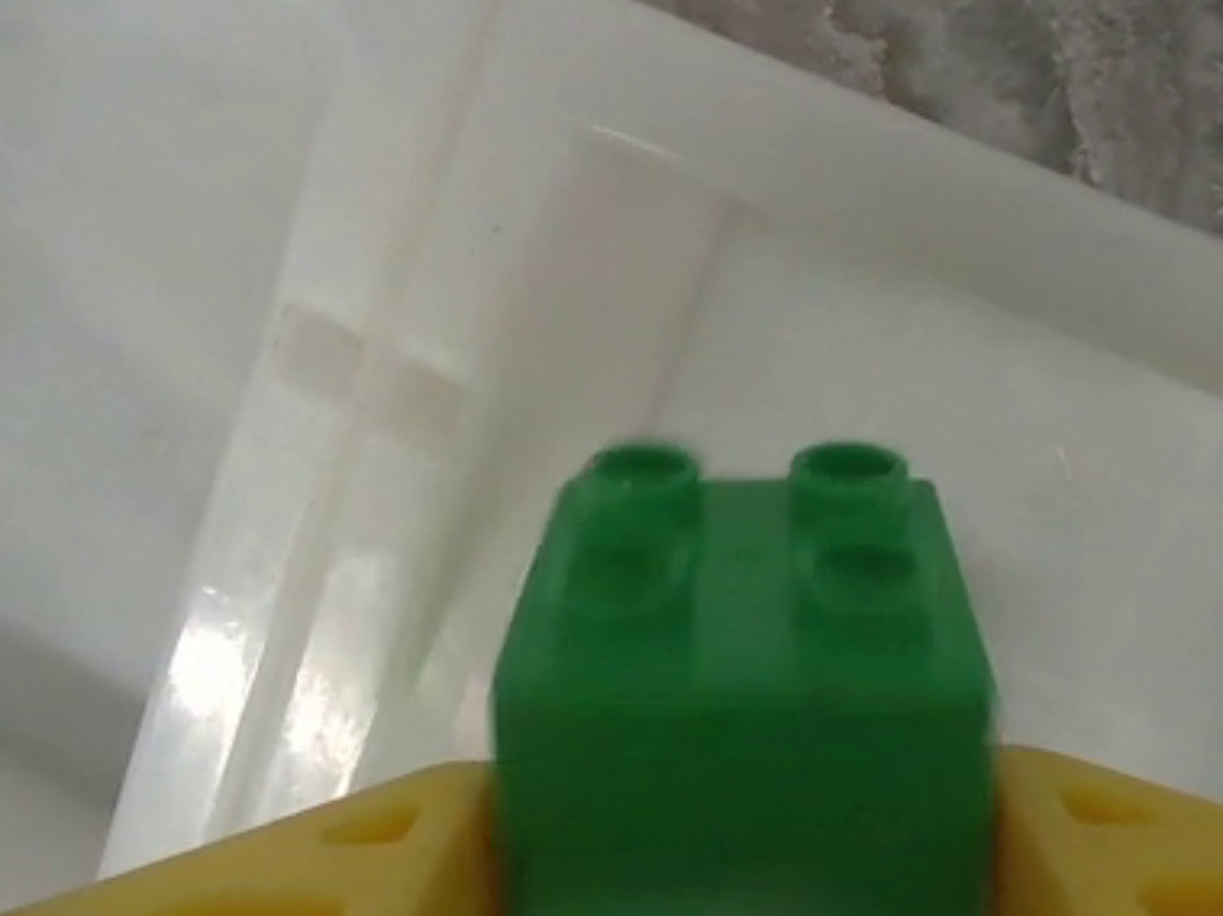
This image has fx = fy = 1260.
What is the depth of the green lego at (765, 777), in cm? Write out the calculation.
Physical size: about 3.1 cm
Edges: (498, 777), (989, 777)
Size in the image = 989 - 498 = 491 px
Depth = focal length * physical size / size in the image = 1260 * 3.1 / 491 = 8.0 cm
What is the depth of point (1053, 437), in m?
0.166
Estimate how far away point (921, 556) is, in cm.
9.0
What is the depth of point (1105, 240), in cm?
8.7
